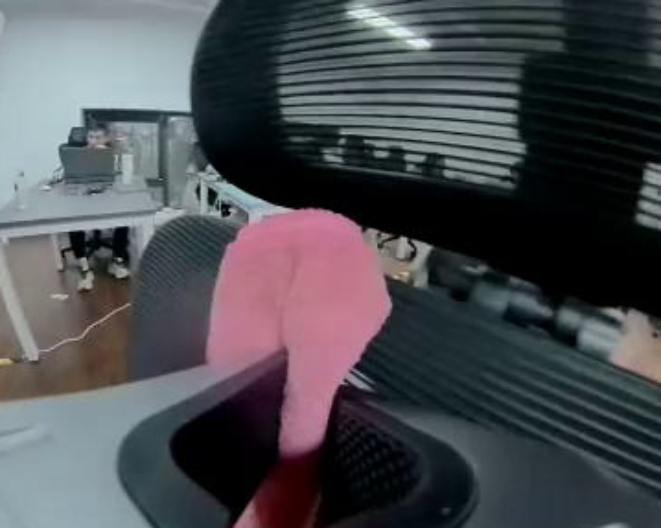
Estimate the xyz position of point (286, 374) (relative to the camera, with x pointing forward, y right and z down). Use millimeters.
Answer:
(98, -15, 40)

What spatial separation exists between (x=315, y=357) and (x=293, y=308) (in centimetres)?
1.9

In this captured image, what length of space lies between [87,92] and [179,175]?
4.627 feet

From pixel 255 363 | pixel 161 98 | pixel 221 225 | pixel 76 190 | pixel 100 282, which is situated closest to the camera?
pixel 255 363

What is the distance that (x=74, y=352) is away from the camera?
111.2 cm

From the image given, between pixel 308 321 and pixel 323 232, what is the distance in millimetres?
32

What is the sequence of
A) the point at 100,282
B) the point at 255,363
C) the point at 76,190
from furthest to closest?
1. the point at 100,282
2. the point at 76,190
3. the point at 255,363

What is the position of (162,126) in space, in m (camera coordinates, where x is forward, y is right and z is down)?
(2.579, -1.911, -1.540)

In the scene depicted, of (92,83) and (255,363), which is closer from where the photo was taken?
(255,363)

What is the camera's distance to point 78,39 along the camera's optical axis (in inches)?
60.59

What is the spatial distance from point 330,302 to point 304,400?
37 mm

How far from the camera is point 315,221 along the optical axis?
4.03 inches

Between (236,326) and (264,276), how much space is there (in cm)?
2.3

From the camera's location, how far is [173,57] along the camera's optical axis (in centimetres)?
223.2

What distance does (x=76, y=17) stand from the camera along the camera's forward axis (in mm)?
1407

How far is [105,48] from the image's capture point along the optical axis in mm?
1762

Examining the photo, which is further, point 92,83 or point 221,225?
point 92,83

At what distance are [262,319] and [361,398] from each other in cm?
4.5

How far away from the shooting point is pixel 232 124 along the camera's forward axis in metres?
0.12

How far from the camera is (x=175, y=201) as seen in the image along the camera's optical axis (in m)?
3.07

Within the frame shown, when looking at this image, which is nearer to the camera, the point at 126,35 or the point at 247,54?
the point at 247,54

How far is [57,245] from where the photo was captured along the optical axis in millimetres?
1621

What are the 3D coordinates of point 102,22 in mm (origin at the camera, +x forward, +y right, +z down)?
(1600, -2287, -2363)
